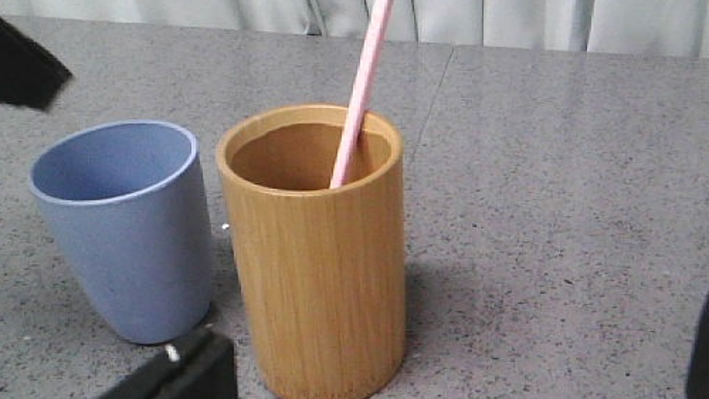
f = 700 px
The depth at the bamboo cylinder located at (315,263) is 0.301m.
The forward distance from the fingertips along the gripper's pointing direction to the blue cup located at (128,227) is 0.203m.
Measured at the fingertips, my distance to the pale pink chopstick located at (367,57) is 0.230m.
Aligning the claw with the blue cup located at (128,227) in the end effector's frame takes 0.153m to the left and 0.065m down.
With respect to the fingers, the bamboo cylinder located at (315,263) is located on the left.
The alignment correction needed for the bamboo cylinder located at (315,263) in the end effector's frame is 0.060m to the left and 0.067m down.
